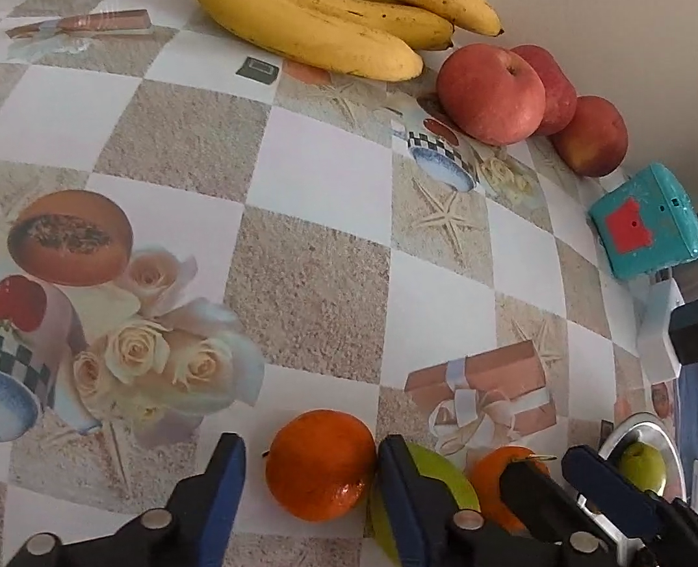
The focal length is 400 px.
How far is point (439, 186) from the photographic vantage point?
8.30 inches

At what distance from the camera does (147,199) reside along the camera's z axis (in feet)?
0.46

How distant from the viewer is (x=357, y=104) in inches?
8.28

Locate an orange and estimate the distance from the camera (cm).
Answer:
(320, 464), 10.5 cm

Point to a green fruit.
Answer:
(450,478)

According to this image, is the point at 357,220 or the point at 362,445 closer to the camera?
the point at 362,445

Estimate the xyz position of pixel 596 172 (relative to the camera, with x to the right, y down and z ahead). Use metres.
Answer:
(0.227, -0.109, 0.307)

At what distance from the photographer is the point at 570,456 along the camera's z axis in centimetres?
15.0

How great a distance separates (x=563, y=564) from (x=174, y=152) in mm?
187

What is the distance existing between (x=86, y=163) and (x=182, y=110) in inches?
1.98

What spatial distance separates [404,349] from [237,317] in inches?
2.74

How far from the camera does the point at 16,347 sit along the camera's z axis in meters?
0.10

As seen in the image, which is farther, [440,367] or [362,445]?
[440,367]

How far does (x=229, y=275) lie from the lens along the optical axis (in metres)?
0.14

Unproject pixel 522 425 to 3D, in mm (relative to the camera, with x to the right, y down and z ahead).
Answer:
(90, 69, 181)

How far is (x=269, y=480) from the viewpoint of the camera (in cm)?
10.8

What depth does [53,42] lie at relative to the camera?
14.6 centimetres

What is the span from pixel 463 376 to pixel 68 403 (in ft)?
0.53

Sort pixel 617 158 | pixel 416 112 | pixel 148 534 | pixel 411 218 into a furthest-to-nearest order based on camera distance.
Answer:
1. pixel 617 158
2. pixel 416 112
3. pixel 411 218
4. pixel 148 534
